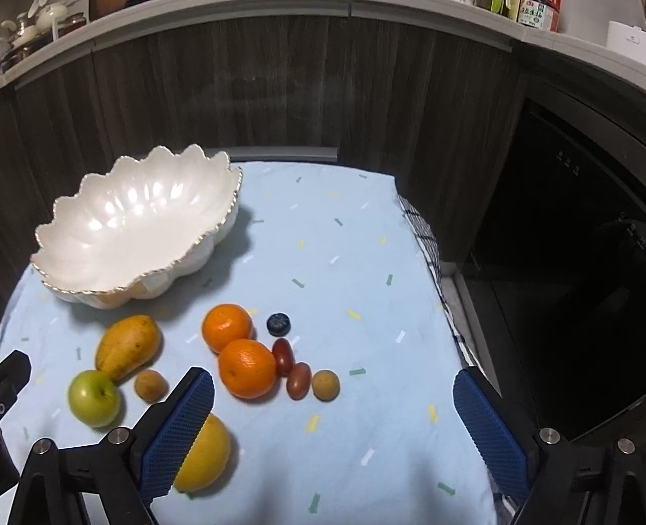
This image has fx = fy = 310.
### the depth at the surface at column 439, row 87? Use cm. A rough figure will do.
56 cm

### What's the camera's distance to the surface at column 249, row 517? Use cm. A rough figure will do.
16 cm

### As seen in the photo, which lies farther from the camera: the surface at column 189, row 324 or the surface at column 525, row 332?
the surface at column 525, row 332

